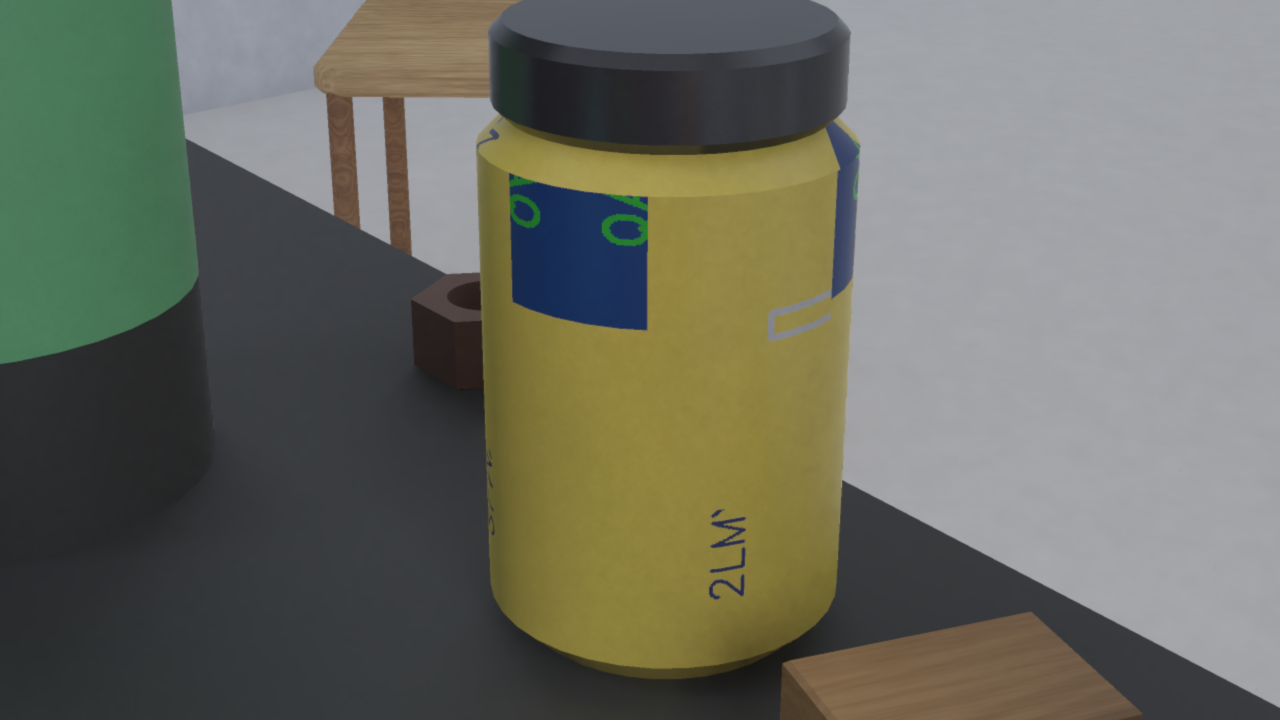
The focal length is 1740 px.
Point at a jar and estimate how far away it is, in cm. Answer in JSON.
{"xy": [666, 325], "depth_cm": 26.1}
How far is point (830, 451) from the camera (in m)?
0.287
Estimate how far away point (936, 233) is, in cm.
279.7
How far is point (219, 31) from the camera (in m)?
3.452
